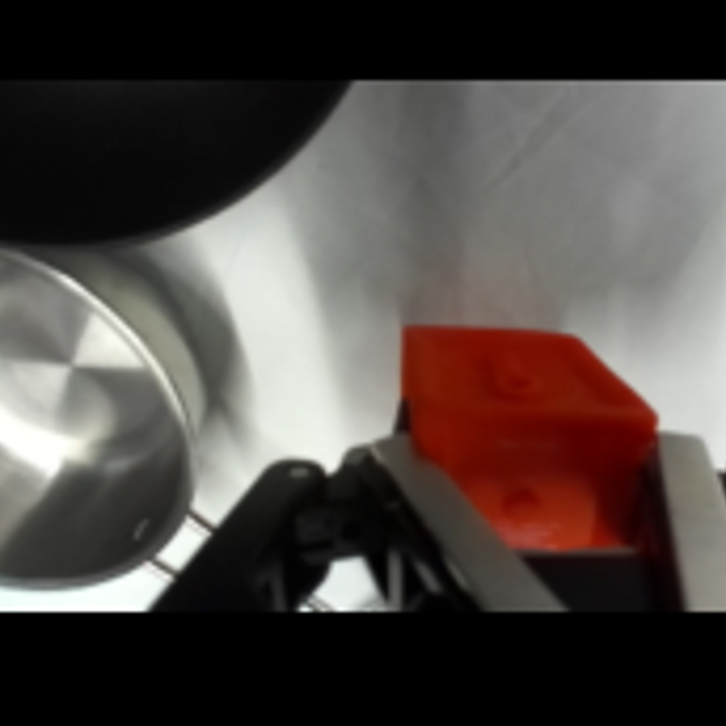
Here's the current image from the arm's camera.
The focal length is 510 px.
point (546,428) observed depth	10 centimeters
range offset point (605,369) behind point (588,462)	2 centimeters
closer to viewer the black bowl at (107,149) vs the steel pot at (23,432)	The black bowl
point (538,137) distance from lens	15 centimeters
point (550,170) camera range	16 centimeters
